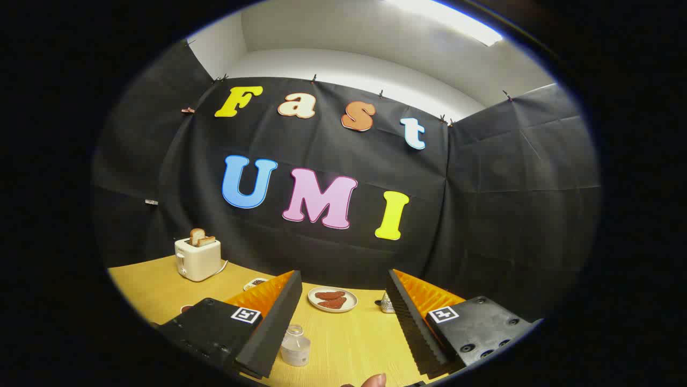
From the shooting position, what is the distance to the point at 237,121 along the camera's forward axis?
0.827 meters

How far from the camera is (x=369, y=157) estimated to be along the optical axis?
0.936m

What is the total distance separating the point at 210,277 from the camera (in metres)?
0.489

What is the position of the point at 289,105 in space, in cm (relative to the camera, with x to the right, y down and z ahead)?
(-36.1, -66.8, 89.4)

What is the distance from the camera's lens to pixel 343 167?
90.2cm

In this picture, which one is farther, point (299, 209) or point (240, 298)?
point (299, 209)

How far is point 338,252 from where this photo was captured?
2.773 ft

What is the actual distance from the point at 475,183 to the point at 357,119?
81.6cm

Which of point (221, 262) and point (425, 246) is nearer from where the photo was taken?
point (221, 262)

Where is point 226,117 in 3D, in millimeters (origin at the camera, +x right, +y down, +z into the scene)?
(-794, -617, 814)

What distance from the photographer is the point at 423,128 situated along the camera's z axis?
3.443 ft

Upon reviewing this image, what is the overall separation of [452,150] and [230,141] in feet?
4.712

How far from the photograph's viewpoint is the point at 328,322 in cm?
41.1

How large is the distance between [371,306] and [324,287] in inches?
8.39

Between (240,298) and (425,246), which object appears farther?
(425,246)

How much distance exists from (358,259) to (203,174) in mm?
1045

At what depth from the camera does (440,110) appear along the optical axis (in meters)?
1.263

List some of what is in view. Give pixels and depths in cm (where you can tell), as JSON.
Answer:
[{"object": "white toaster", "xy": [197, 259]}, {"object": "small dish", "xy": [255, 282]}, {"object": "small clear bottle", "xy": [295, 346]}, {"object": "white plate", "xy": [333, 299], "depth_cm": 57.6}, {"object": "yellow wooden table", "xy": [349, 344]}]
